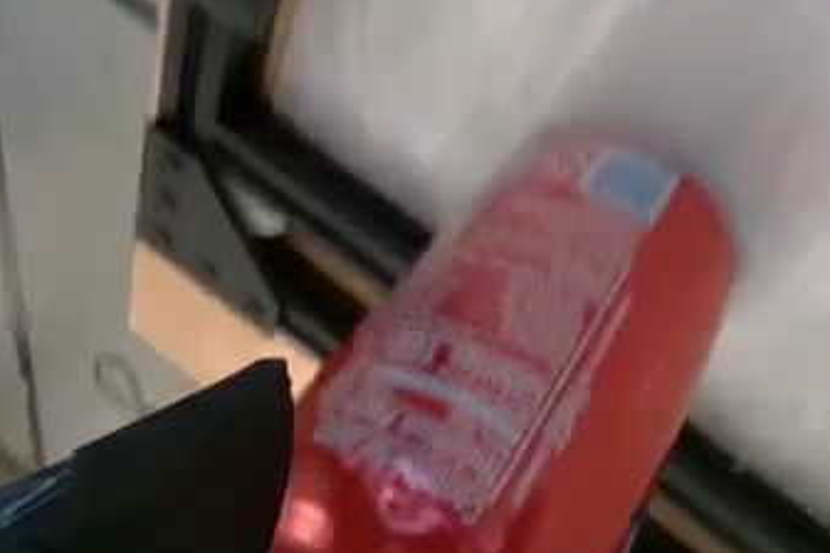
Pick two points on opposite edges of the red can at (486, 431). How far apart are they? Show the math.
Physical size ≈ 6.2 cm
Edge pixels: (326, 364), (642, 498)
Apparent size = √((642 - 326)² + (498 - 364)²) = 343 px
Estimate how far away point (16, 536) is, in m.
0.062
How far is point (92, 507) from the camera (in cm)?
6.7
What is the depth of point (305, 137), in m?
0.237
